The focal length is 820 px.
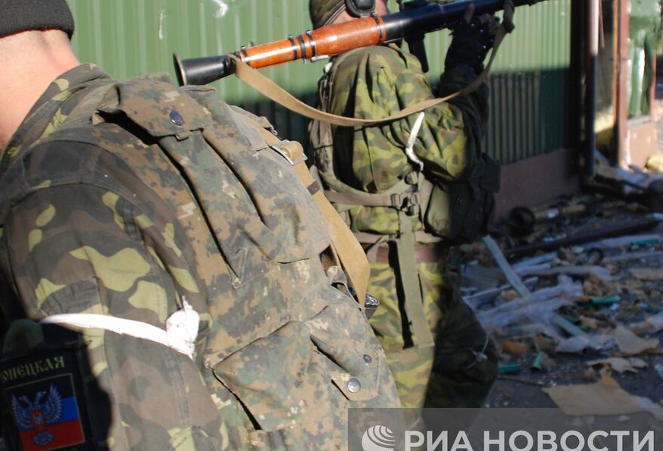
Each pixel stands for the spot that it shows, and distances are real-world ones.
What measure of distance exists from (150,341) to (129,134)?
1.02ft

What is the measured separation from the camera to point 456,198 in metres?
3.22

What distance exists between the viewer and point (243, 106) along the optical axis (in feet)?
16.6

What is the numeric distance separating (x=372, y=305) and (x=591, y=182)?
7695 millimetres

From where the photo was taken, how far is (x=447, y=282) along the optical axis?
10.8 feet

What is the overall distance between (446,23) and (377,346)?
2053 mm

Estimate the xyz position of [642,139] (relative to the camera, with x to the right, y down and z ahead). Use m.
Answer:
(4.43, -1.22, 11.63)

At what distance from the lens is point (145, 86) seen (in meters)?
1.24

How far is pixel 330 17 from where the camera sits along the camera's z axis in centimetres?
320

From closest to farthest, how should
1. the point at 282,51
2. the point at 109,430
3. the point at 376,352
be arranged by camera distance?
1. the point at 109,430
2. the point at 376,352
3. the point at 282,51

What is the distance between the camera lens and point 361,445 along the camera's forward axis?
1453mm

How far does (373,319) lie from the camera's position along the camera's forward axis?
3.17 m

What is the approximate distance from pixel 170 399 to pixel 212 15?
4015 mm

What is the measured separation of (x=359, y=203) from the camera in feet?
10.5

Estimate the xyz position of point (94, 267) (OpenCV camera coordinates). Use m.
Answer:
(-0.30, 0.05, 1.05)

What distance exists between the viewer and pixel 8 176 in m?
1.11

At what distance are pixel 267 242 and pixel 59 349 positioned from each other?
1.19 feet

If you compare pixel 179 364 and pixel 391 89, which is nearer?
pixel 179 364

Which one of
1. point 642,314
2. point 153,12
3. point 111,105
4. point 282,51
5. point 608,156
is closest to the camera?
point 111,105

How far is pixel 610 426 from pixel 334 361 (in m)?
3.18

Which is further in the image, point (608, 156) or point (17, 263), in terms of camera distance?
point (608, 156)

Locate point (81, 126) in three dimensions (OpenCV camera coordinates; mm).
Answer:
(-356, -141, 1180)

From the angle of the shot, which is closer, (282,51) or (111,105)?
(111,105)
